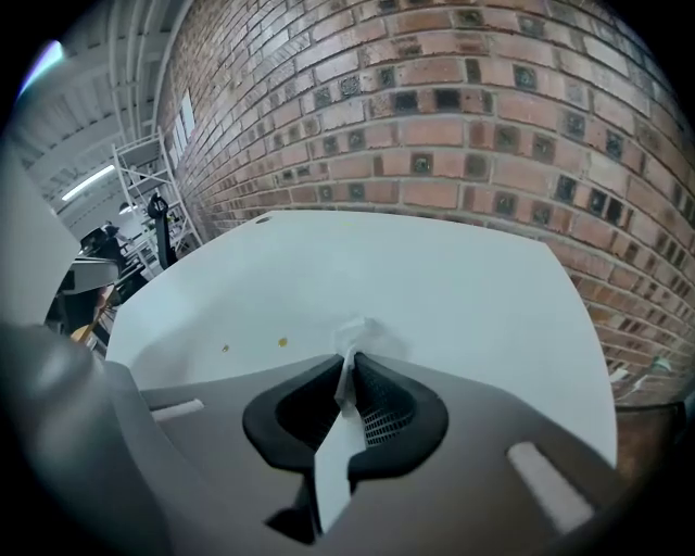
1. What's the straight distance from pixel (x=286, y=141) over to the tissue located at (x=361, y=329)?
53.0 cm
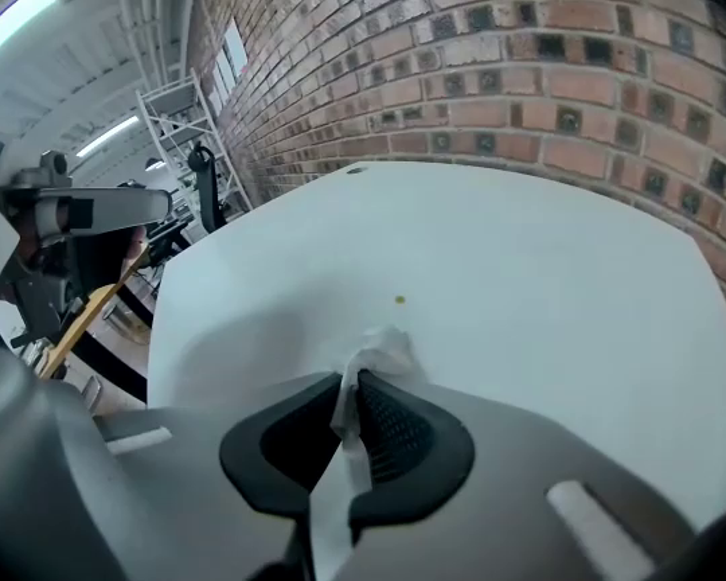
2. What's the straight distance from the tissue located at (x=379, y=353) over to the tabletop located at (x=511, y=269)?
12.7 cm
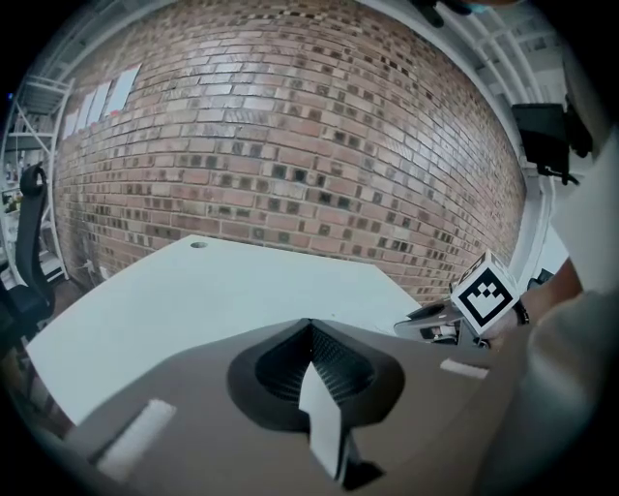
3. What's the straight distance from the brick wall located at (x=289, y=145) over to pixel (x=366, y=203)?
37.0 cm
